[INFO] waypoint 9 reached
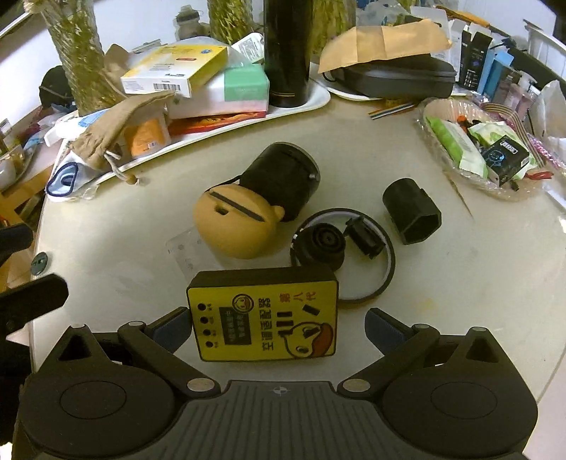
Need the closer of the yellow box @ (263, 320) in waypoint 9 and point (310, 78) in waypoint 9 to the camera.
The yellow box @ (263, 320) in waypoint 9.
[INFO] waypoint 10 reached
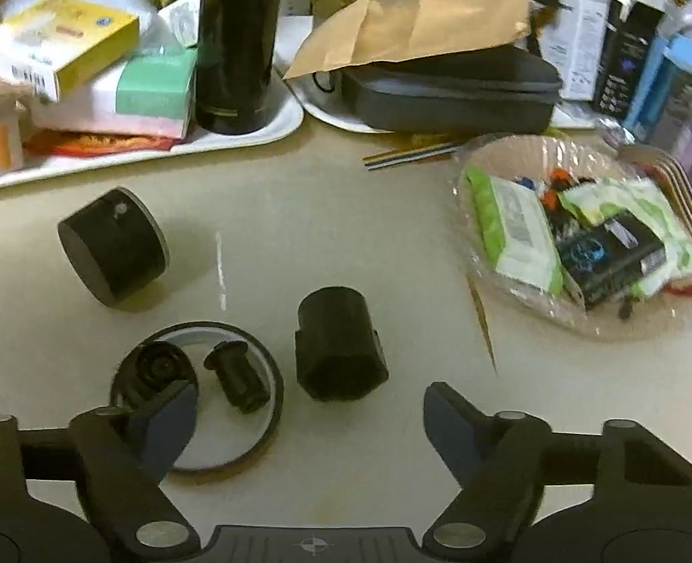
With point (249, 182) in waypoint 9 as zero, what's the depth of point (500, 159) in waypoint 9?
~3.7 cm.
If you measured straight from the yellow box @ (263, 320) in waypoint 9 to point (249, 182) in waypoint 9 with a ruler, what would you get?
~11.0 cm.
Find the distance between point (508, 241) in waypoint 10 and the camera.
~31.8 cm.
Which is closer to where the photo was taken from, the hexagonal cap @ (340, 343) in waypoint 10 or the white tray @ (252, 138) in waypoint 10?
The hexagonal cap.
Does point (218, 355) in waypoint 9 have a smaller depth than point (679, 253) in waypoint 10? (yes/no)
Yes.
